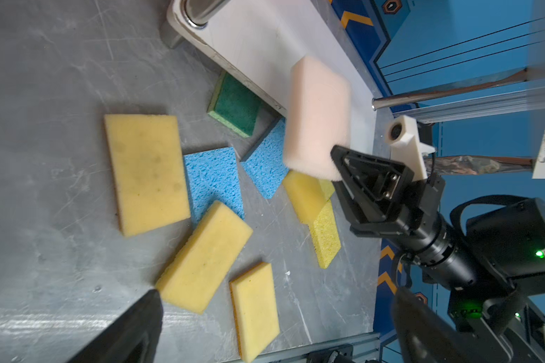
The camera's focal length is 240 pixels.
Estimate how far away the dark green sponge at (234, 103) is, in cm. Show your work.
Real span ~ 7.1 cm
Edge pixels: (214, 91), (256, 118)
Span in pixels = sqrt((256 - 214)**2 + (118 - 91)**2) = 50 px
Depth = focal length * real span / span in pixels = 240 * 7.1 / 50 = 34.1 cm
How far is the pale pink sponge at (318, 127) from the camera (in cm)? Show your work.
Real span ~ 11.2 cm
Edge pixels: (313, 176), (325, 65)
Span in pixels = sqrt((325 - 313)**2 + (176 - 65)**2) = 112 px
Depth = focal length * real span / span in pixels = 240 * 11.2 / 112 = 24.0 cm
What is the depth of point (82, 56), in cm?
23.0
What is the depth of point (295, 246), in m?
0.463
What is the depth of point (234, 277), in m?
0.359
